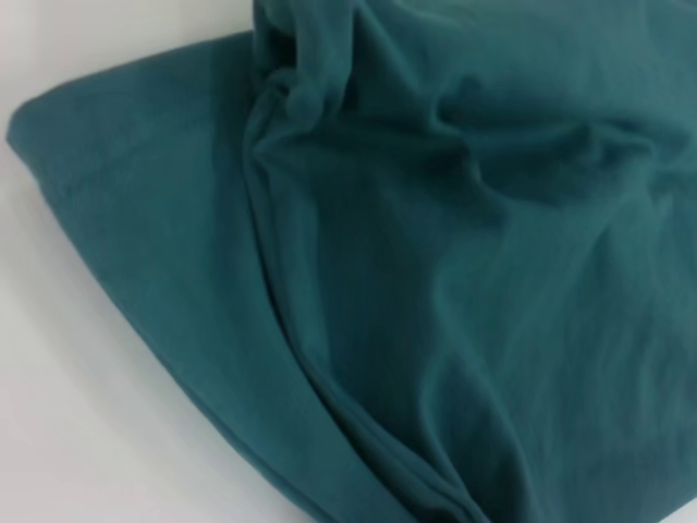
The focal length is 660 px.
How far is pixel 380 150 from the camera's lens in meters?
0.236

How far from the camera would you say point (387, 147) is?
0.236 m

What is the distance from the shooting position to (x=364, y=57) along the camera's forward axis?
0.231 metres

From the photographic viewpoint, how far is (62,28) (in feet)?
0.669

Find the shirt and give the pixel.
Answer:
(435,272)
